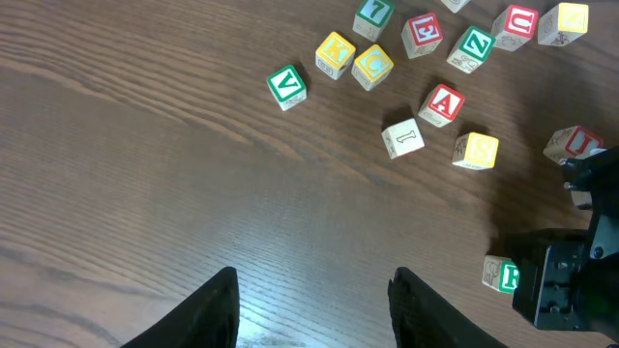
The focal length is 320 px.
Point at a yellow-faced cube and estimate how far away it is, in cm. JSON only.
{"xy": [372, 67], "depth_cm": 31.4}
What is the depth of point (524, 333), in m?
0.32
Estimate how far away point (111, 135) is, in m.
0.34
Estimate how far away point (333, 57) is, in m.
0.32
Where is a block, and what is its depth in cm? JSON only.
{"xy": [476, 149], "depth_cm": 30.7}
